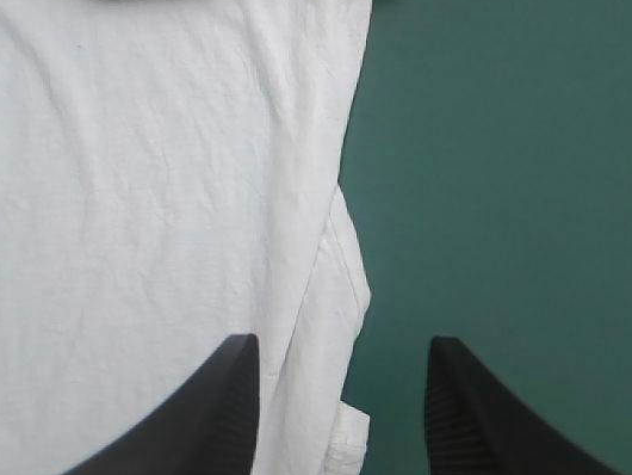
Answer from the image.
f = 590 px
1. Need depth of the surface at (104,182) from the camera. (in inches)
Roughly 14.6 in.
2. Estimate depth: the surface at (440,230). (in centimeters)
Roughly 35.7 cm.
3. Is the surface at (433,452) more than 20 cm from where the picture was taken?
No.
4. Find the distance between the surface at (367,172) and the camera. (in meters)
Roughly 0.367 m.
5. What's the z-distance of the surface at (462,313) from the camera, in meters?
Roughly 0.347 m.
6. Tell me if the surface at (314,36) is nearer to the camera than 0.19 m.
No.
